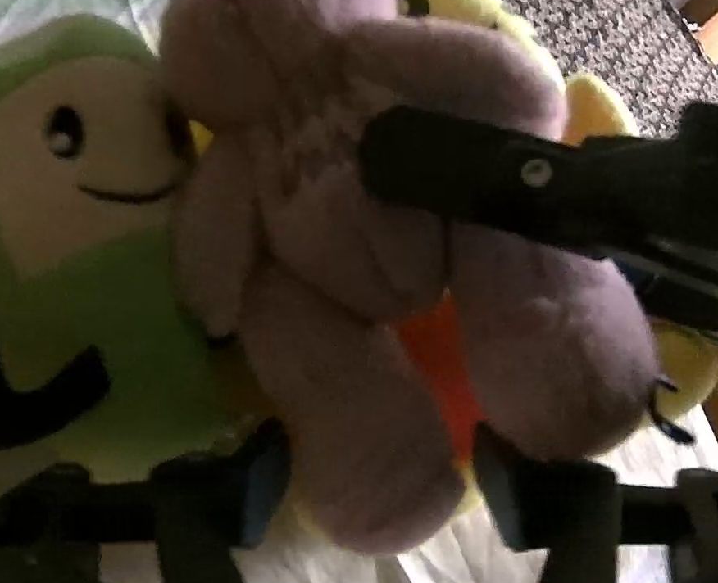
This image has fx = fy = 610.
Q1. At what distance from the camera does the surface at (547, 229) appear? (Unit: mm)
A1. 87 mm.

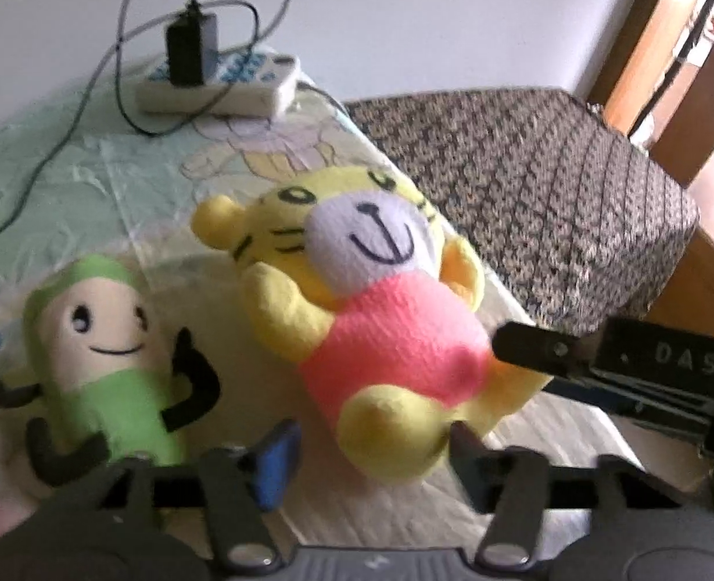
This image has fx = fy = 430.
Q2. At what distance from the camera does the surface at (202, 159) appear? (Unit: mm)
A2. 330 mm.

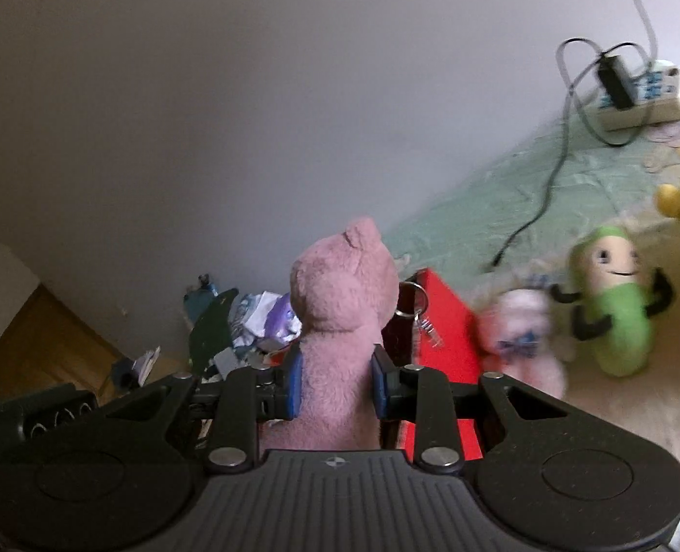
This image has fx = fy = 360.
Q3. At what distance from the camera does the surface at (151, 359) appear? (Unit: mm)
A3. 1278 mm.

